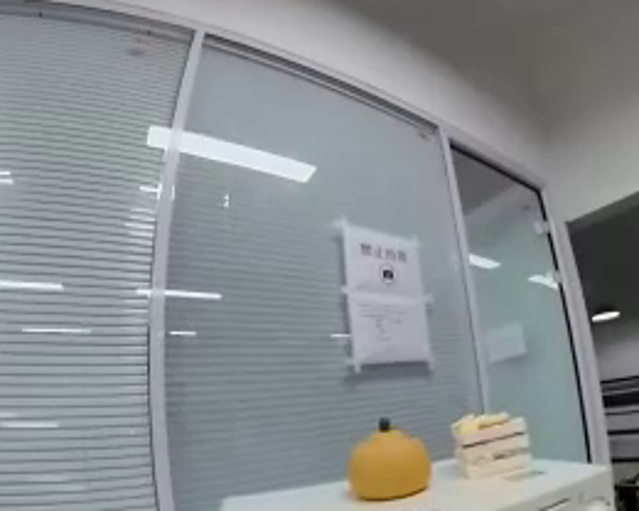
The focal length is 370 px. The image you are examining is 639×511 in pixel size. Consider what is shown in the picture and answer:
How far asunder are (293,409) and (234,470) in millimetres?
216

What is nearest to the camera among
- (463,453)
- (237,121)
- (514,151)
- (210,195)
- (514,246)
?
(463,453)

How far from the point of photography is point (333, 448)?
911 millimetres

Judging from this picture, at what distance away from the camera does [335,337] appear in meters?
1.049

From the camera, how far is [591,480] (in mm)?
260

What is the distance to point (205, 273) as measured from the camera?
0.962 meters

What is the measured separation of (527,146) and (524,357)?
4.507 feet

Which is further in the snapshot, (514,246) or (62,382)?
(514,246)

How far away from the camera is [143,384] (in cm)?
79.2

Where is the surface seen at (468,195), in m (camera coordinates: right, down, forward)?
(0.703, -0.311, 1.705)

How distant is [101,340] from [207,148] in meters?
0.603

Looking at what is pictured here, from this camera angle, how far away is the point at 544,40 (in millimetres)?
2394

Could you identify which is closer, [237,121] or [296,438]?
[296,438]

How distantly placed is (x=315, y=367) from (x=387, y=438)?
0.634 metres

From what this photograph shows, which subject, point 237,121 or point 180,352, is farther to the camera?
point 237,121

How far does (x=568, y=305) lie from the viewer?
1.770 metres

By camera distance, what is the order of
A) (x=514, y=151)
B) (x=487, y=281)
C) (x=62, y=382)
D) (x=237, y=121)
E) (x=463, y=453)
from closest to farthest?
(x=463, y=453) → (x=62, y=382) → (x=237, y=121) → (x=487, y=281) → (x=514, y=151)

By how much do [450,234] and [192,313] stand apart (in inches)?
40.35

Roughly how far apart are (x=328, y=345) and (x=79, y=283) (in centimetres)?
64.8

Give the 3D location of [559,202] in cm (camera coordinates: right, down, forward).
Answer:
(150.3, -40.0, 207.9)

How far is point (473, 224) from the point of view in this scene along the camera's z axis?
1.636 metres

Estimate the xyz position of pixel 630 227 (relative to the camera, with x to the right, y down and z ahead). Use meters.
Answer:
(3.270, -0.464, 3.145)

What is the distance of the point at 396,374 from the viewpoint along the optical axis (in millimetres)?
1087
